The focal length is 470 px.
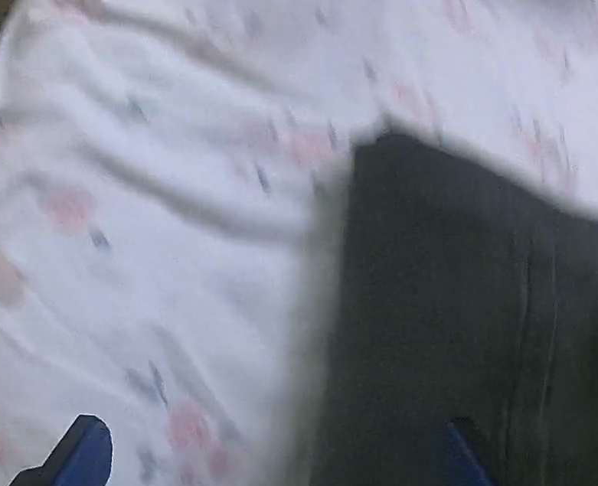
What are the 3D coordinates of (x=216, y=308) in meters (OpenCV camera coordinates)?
(-0.031, 0.025, 0.175)

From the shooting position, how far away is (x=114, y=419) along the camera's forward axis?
0.147m

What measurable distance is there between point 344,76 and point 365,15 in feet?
0.191

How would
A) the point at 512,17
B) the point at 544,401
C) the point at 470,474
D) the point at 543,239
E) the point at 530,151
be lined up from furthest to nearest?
the point at 512,17, the point at 530,151, the point at 543,239, the point at 544,401, the point at 470,474

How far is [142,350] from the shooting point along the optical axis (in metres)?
0.160

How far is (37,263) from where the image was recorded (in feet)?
0.532

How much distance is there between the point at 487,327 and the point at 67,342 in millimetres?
149

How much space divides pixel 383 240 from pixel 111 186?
0.109 m

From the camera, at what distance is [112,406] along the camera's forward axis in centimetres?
14.9

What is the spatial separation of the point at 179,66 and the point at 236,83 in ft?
0.096

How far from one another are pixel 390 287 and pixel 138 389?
9.5cm

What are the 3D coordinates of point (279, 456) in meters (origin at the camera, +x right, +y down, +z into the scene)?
(-0.007, 0.078, 0.160)

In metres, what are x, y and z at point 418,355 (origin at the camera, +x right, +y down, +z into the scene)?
(0.040, 0.036, 0.148)

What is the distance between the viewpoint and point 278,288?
0.184m

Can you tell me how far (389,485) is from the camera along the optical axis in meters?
0.130

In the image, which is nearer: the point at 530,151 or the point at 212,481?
the point at 212,481

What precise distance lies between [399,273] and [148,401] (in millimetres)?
99

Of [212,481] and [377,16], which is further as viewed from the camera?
[377,16]

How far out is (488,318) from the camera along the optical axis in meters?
0.153

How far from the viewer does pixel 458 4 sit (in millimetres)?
284

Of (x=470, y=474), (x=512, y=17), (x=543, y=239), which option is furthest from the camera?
(x=512, y=17)

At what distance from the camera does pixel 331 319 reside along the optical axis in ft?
0.601

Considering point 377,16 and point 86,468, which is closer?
point 86,468
